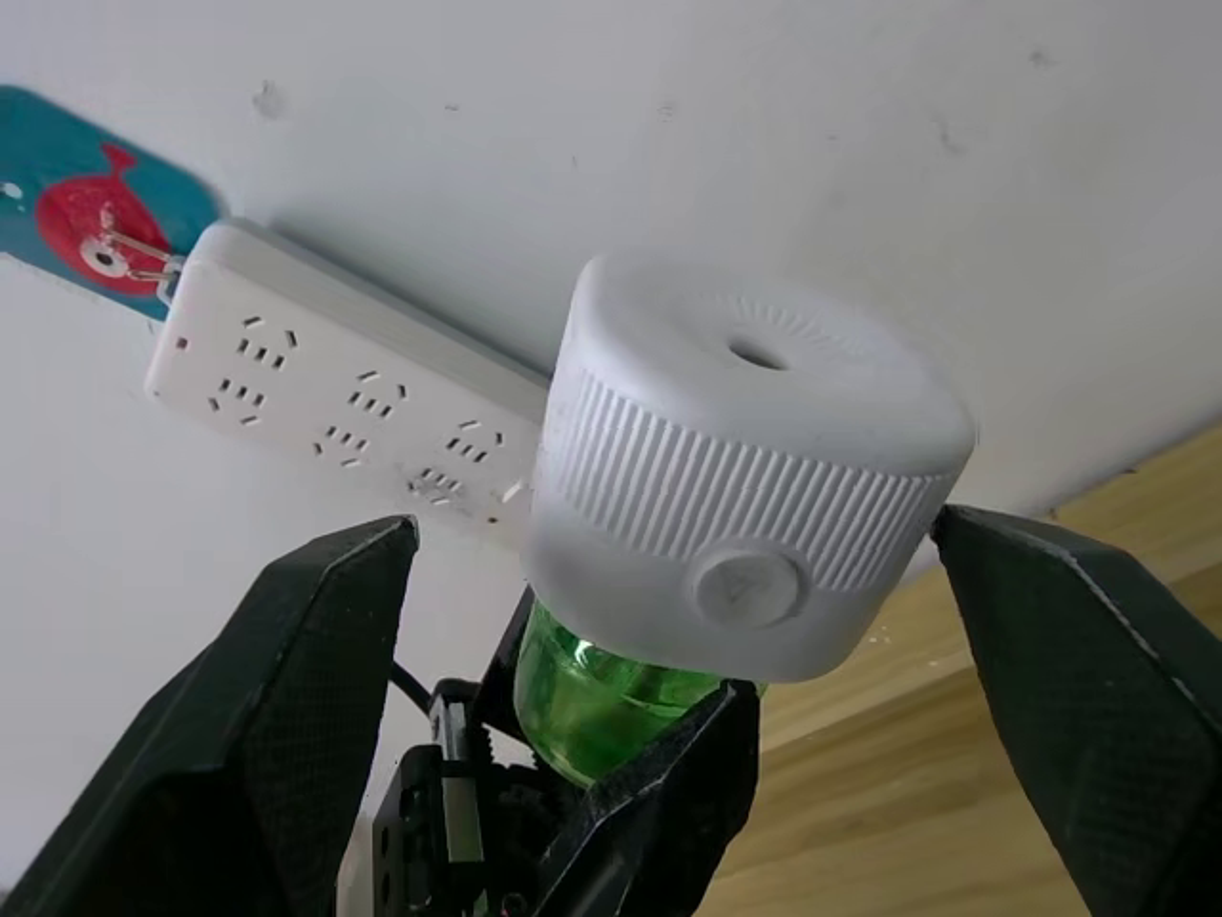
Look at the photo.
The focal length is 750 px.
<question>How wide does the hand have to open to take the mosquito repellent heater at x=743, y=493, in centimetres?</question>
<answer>5.0</answer>
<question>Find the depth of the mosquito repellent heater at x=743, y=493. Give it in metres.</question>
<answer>0.081</answer>
